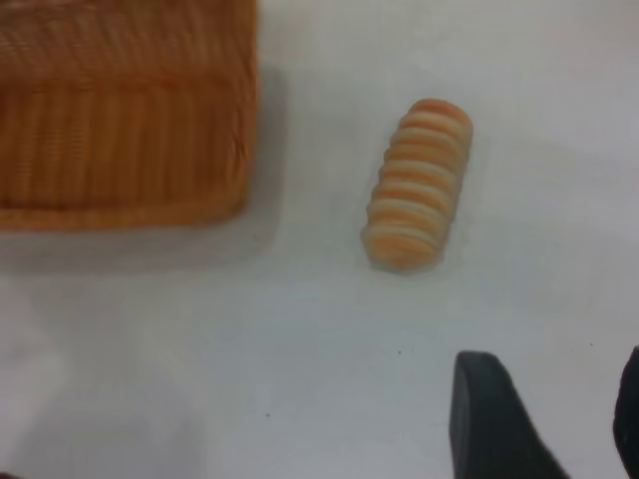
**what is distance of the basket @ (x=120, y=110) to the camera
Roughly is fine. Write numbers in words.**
fifty-five centimetres

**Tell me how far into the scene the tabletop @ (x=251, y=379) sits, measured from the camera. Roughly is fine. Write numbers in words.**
forty-five centimetres

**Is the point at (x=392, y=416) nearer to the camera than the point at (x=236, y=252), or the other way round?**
the point at (x=392, y=416)

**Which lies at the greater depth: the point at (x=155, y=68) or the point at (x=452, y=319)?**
the point at (x=155, y=68)

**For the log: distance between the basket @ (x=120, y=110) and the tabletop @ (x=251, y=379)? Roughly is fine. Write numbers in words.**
twenty-eight centimetres

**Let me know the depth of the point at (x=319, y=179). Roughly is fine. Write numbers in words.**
fifty-one centimetres

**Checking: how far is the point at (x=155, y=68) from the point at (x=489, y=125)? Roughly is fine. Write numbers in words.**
twenty-nine centimetres

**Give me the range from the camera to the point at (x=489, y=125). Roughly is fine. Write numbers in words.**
fifty-two centimetres

